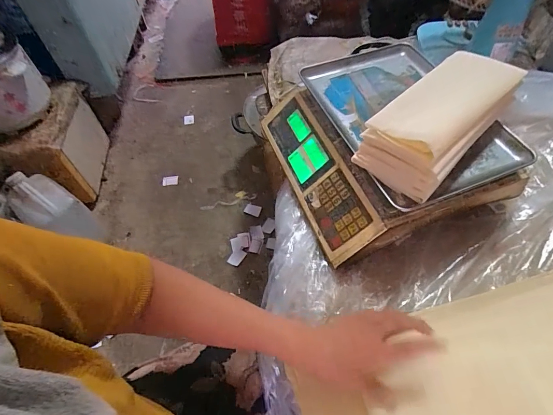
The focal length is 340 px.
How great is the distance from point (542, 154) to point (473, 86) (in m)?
0.280

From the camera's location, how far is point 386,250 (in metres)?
0.513

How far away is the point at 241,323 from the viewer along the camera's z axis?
372 millimetres

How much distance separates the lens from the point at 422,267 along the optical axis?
498mm

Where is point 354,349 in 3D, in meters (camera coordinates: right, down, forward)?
(0.088, 0.160, 0.376)

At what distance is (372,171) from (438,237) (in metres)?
0.167

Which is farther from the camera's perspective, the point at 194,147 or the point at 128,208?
the point at 194,147

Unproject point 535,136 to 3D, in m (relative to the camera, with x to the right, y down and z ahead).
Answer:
(0.489, -0.133, 0.622)

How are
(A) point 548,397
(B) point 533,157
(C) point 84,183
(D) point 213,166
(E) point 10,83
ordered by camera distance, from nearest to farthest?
1. (A) point 548,397
2. (B) point 533,157
3. (E) point 10,83
4. (C) point 84,183
5. (D) point 213,166

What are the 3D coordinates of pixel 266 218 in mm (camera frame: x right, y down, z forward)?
(-34, 36, 1119)

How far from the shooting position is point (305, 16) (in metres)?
1.554

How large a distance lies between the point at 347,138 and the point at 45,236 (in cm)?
41.2

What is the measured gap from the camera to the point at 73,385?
0.720 feet

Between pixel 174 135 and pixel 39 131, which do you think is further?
pixel 174 135

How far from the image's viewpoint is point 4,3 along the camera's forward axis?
967 millimetres

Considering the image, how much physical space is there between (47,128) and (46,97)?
0.282ft

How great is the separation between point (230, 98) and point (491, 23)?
1.135 meters

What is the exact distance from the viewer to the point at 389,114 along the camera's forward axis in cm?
45.4

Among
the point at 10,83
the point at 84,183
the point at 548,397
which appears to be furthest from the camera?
the point at 84,183

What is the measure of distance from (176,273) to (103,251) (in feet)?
0.258

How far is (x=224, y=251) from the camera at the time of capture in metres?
1.078

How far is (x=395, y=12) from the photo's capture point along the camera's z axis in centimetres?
126.8

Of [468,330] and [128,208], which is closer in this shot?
[468,330]
